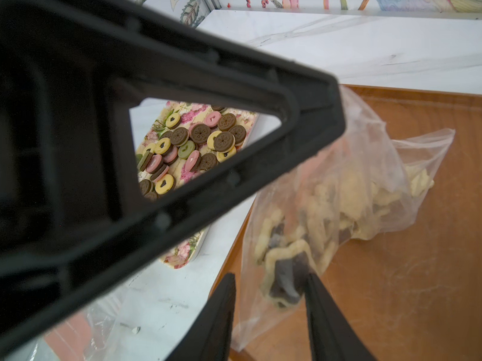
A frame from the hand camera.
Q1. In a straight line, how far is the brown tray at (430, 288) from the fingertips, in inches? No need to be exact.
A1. 6

